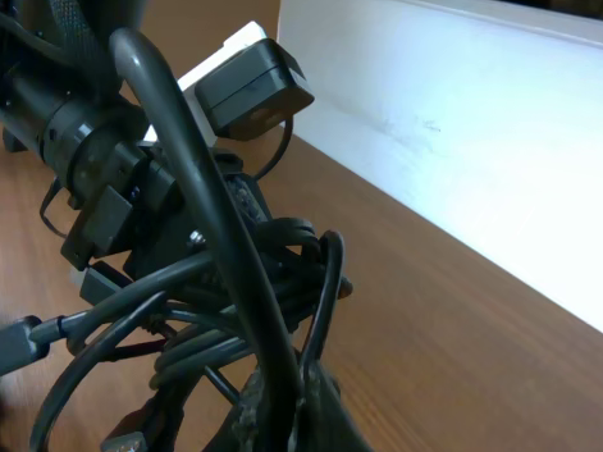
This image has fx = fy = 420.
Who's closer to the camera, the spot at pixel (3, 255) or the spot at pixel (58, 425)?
spot at pixel (58, 425)
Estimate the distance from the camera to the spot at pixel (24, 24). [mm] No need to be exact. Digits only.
187
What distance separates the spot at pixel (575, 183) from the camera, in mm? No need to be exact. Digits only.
615
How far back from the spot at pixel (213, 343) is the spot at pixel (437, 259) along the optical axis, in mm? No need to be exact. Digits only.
576
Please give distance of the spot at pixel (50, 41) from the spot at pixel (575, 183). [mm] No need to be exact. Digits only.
674
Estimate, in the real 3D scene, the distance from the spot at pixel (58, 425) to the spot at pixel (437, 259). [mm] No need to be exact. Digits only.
593
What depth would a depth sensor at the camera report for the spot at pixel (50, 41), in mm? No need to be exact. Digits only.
188
